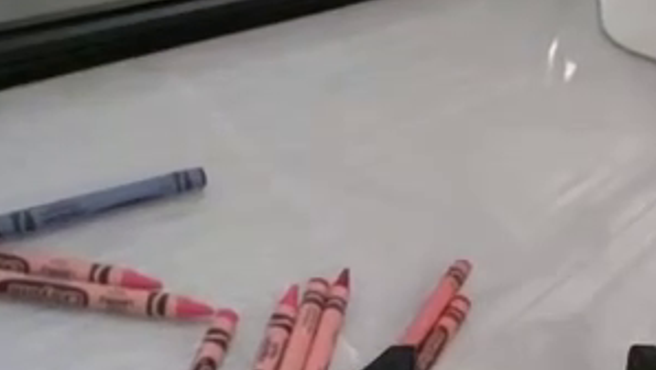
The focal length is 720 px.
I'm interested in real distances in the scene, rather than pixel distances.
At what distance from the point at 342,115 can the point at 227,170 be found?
2.86 inches

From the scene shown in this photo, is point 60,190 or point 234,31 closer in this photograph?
point 60,190

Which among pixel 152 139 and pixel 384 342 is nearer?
pixel 384 342

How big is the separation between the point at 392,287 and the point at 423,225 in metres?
0.041

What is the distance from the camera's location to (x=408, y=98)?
389mm

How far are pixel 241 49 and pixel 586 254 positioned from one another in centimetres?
20.4

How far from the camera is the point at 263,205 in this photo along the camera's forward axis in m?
0.312

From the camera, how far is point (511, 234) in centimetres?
32.9

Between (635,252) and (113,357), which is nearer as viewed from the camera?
(113,357)

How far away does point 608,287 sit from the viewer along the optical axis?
31.7cm

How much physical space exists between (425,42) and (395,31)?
19 millimetres

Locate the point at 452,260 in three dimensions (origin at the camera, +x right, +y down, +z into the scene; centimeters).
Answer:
(5.5, 3.3, 31.0)

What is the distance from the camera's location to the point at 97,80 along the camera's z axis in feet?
1.144

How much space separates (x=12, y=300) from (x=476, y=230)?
188mm

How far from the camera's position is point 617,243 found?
0.341m

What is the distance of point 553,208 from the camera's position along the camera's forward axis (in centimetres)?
35.0

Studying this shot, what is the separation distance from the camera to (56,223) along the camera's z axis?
0.937ft

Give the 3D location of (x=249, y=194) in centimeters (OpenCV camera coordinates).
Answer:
(-3.2, 0.5, 31.5)

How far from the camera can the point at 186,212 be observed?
0.301m

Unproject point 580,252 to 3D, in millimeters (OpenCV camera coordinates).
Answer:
(122, 32, 330)

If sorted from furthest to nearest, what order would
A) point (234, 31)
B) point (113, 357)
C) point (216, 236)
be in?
point (234, 31) > point (216, 236) > point (113, 357)

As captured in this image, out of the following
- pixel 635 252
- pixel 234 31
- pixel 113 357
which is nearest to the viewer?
pixel 113 357

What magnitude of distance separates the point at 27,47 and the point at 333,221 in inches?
5.85
